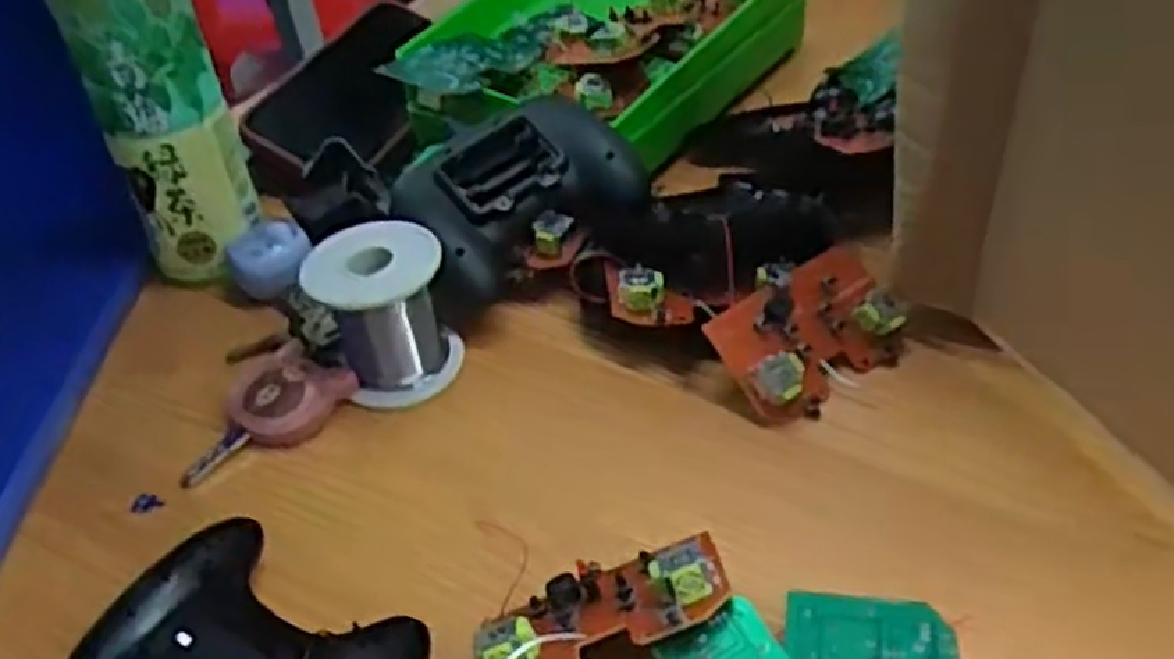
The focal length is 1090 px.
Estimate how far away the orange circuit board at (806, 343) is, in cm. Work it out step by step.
Edge pixels: (730, 375), (875, 281)
Actual size ≈ 7.7 cm
Size in pixels = sqrt((875 - 730)^2 + (375 - 281)^2) = 173 px
Depth = focal length * actual size / size in pixels = 1090 * 7.7 / 173 = 48.5 cm
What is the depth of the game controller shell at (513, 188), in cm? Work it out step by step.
Edge pixels: (435, 293), (644, 166)
Actual size ≈ 12.4 cm
Size in pixels = sqrt((644 - 435)^2 + (293 - 166)^2) = 245 px
Depth = focal length * actual size / size in pixels = 1090 * 12.4 / 245 = 55.2 cm
